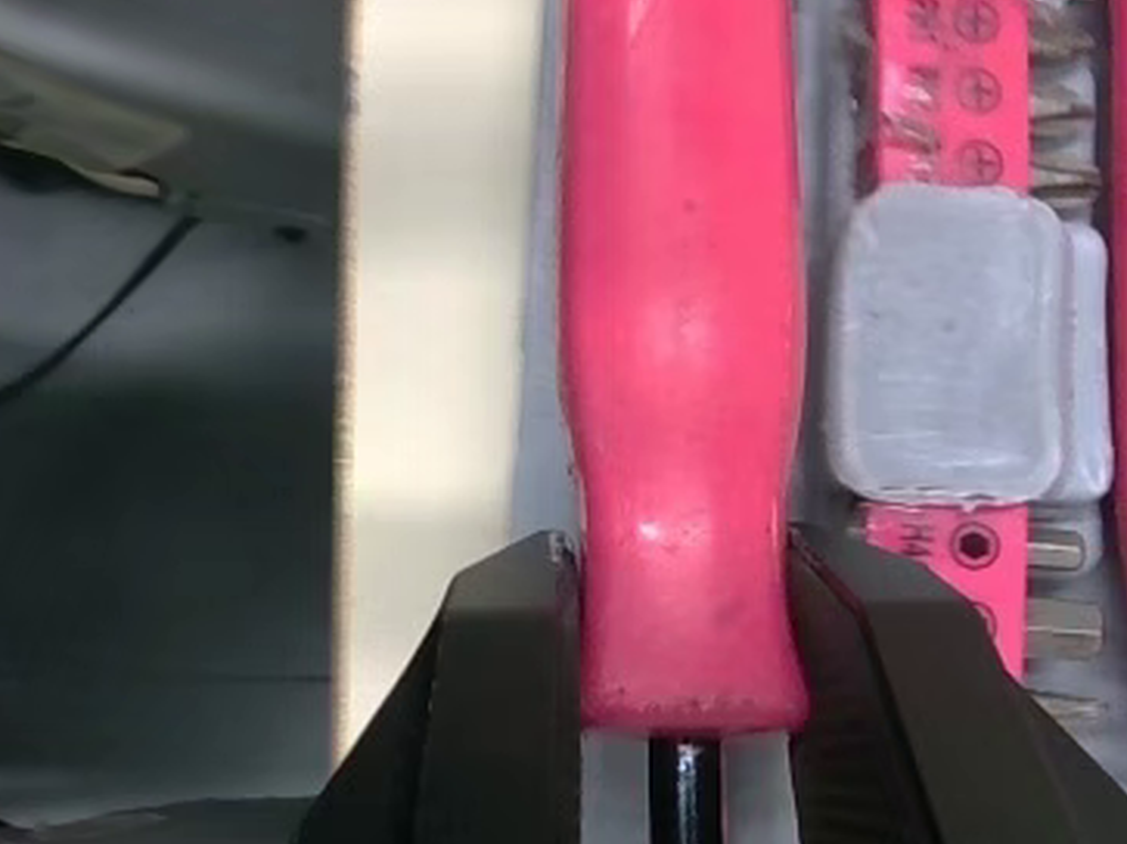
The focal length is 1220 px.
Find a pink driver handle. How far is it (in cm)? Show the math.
Location: (681, 197)
Opposite edges: (559, 253), (798, 252)
Span in the image = √((798 - 559)² + (253 - 252)²) = 239 px
Actual span ≈ 1.9 cm
Depth = focal length × actual span / span in the image = 1220 × 1.9 / 239 = 9.7 cm
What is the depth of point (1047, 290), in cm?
11.8
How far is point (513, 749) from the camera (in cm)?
6.7
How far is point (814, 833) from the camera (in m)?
0.086
